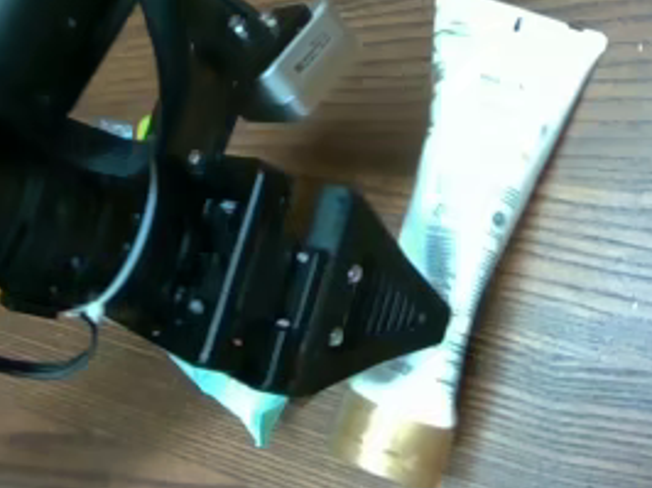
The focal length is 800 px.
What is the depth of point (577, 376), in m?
0.331
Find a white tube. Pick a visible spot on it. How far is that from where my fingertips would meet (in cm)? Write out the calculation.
Where the fingertips would meet: pixel (275, 432), depth ≈ 9.5 cm
White tube: pixel (515, 60), depth ≈ 34.6 cm
Ahead = object depth - fingertip depth = 34.6 - 9.5 = 25.1 cm
Right of the fingertips ≈ 10.4 cm
Down from the fingertips ≈ -7.0 cm
Straight-line distance = √(ahead² + right² + down²) = √(25.1² + 10.4² + (-7.0)²) = 28.1 cm
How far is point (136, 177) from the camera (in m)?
0.252
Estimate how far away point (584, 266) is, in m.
0.341
